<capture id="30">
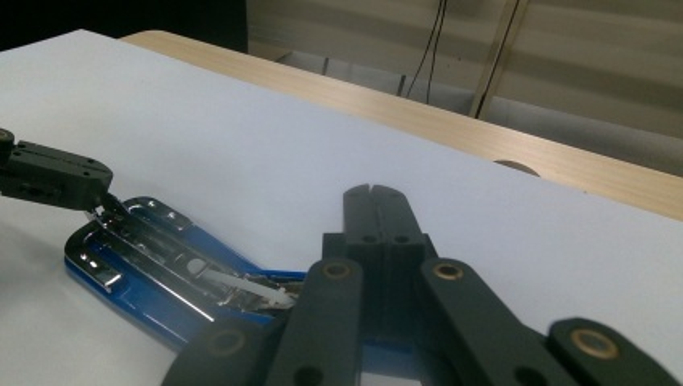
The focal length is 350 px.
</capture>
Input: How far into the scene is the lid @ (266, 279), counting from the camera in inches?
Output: 6.5
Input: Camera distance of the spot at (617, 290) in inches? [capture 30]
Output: 7.7
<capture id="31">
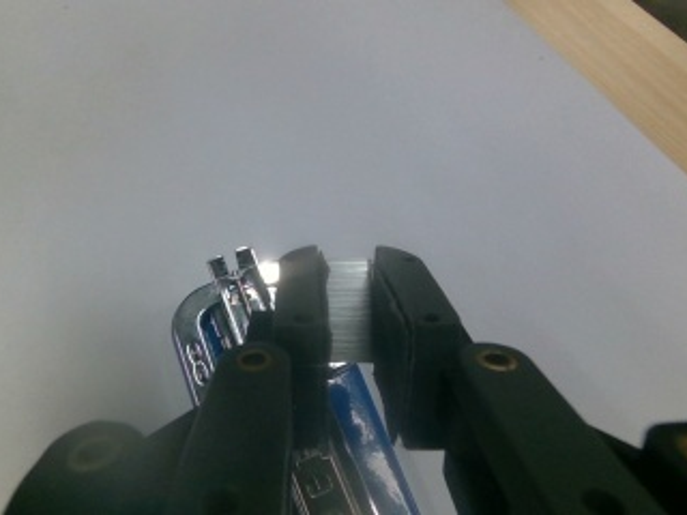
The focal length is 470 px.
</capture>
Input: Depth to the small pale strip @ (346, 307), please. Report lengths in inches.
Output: 4.1
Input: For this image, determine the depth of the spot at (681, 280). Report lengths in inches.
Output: 7.8
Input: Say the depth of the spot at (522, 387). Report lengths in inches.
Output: 2.6
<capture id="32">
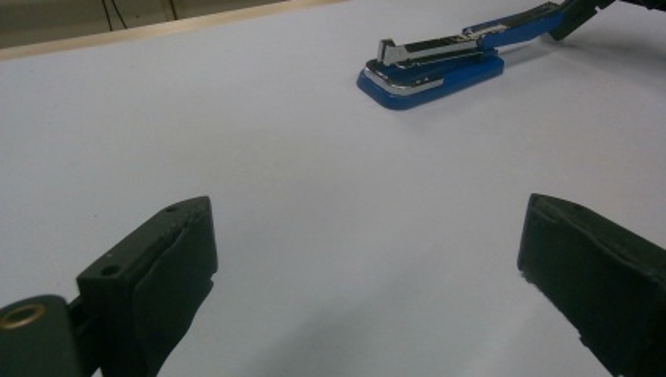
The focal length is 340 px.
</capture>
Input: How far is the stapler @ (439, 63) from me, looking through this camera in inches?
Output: 10.7
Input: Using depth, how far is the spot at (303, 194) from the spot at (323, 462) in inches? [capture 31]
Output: 4.5
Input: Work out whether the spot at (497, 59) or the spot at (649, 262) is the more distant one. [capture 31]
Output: spot at (497, 59)
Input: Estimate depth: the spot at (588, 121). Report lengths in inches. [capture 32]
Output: 10.2
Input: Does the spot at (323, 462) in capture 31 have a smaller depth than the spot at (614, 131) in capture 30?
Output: yep
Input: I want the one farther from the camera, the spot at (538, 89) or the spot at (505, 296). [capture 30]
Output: spot at (538, 89)
